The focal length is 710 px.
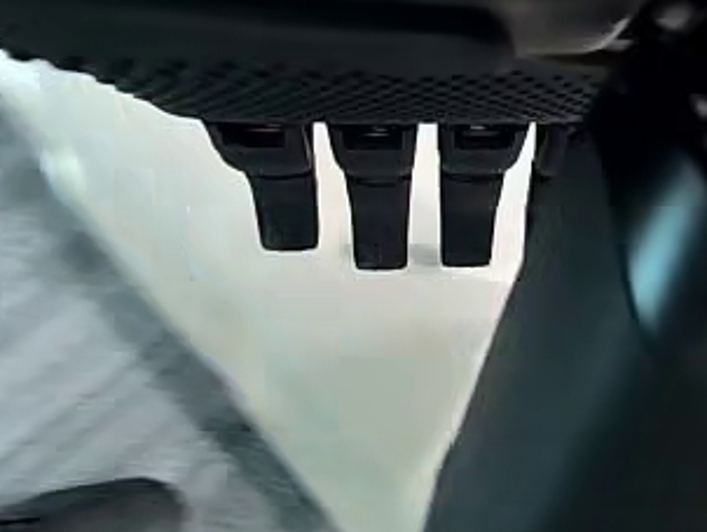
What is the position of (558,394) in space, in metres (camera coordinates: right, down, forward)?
(0.022, 0.014, 0.075)

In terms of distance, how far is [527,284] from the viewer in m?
0.083

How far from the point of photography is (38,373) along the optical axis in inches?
24.35

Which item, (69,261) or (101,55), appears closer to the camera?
(101,55)

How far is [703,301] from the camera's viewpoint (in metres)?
0.060

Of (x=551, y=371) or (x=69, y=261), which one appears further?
(x=69, y=261)

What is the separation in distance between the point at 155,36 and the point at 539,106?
0.045m

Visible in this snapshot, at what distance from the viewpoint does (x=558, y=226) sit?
7.7 cm

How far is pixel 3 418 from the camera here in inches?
24.11

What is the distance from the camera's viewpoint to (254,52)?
7.1 centimetres

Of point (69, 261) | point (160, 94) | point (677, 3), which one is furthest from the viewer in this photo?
point (69, 261)

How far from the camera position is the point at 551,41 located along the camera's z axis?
66 millimetres

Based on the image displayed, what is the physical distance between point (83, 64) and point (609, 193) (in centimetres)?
5.6

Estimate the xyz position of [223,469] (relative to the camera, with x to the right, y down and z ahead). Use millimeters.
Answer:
(-101, 162, 610)

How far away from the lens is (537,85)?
7.9 cm

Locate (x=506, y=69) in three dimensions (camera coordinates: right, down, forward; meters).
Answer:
(0.017, -0.021, 0.074)

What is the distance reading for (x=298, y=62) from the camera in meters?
0.073

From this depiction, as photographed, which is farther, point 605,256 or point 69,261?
point 69,261

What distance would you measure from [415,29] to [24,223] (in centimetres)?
63.9

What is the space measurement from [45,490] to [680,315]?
0.619 metres

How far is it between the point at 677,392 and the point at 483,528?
0.113 ft

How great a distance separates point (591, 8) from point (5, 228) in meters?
0.657

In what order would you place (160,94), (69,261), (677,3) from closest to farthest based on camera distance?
(677,3)
(160,94)
(69,261)
